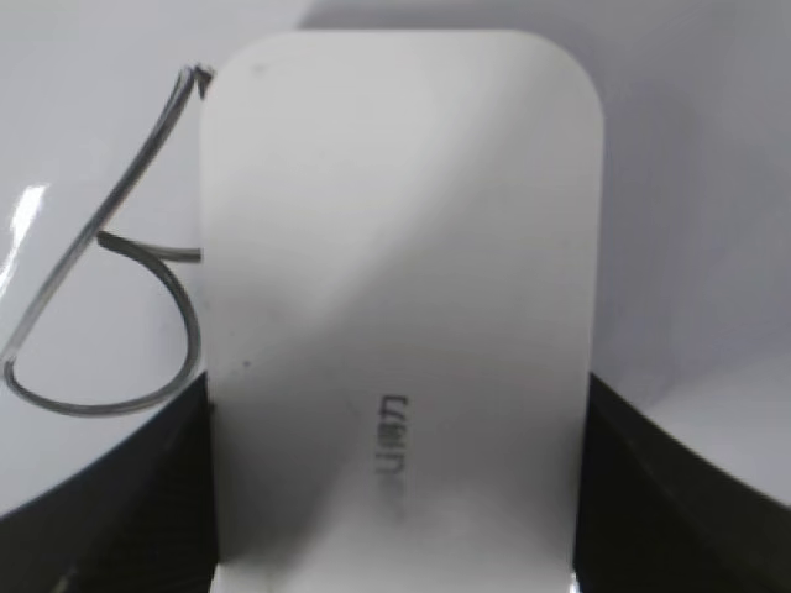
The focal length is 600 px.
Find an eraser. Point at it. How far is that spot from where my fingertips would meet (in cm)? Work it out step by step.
Where the fingertips would meet: pixel (392, 401), depth ≈ 12.1 cm
Eraser: pixel (396, 297), depth ≈ 9.3 cm
Forward = object depth − fingertip depth = 9.3 − 12.1 = -2.8 cm
Right of the fingertips ≈ 0.1 cm
Down from the fingertips ≈ -2.2 cm
Total distance = √(forward² + right² + down²) = √((-2.8)² + 0.1² + (-2.2)²) = 3.6 cm
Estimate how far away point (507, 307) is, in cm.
9.4
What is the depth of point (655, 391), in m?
0.16
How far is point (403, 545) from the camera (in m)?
0.10
